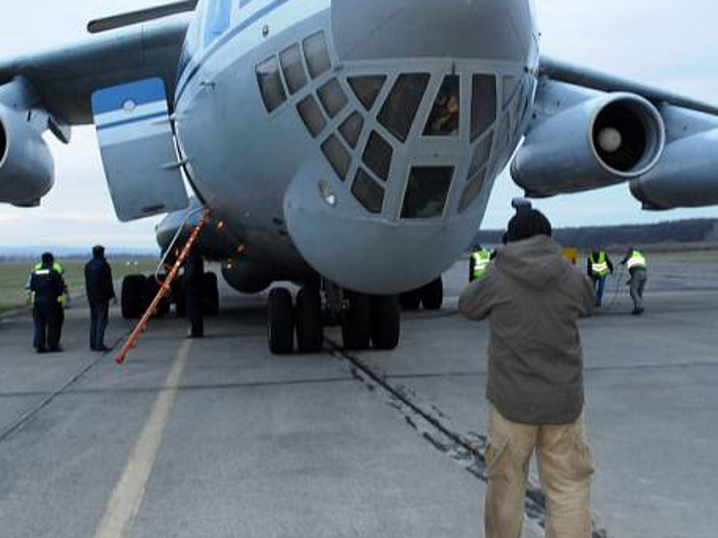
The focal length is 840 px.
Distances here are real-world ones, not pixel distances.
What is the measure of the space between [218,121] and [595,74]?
722 centimetres

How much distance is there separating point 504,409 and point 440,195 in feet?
9.26

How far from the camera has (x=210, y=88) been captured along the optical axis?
666 cm

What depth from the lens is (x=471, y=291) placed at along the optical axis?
128 inches

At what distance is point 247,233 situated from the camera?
327 inches

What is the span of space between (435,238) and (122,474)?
105 inches

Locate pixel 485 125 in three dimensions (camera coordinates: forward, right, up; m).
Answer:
(5.46, 0.83, 0.94)

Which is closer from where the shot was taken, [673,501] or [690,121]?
[673,501]

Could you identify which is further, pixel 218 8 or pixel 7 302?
pixel 7 302

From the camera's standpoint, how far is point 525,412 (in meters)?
3.04

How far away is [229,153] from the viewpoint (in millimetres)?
6726

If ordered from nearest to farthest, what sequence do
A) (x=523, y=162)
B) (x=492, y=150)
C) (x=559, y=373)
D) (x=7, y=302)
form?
(x=559, y=373) < (x=492, y=150) < (x=523, y=162) < (x=7, y=302)

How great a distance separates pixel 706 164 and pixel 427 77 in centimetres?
746

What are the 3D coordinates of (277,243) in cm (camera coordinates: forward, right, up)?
(785, -76, 24)

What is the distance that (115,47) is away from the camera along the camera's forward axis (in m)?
10.9

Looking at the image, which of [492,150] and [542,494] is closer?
[542,494]

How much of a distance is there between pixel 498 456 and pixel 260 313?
40.8 ft

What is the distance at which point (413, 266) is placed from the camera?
6.17 metres

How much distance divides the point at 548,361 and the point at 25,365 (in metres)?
7.32

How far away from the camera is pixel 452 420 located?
5.56 m

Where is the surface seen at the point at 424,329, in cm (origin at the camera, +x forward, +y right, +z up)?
(1132, 87, -80)

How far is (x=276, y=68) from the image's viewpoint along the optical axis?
5.60 meters

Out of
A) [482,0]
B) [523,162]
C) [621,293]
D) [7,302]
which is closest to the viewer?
[482,0]
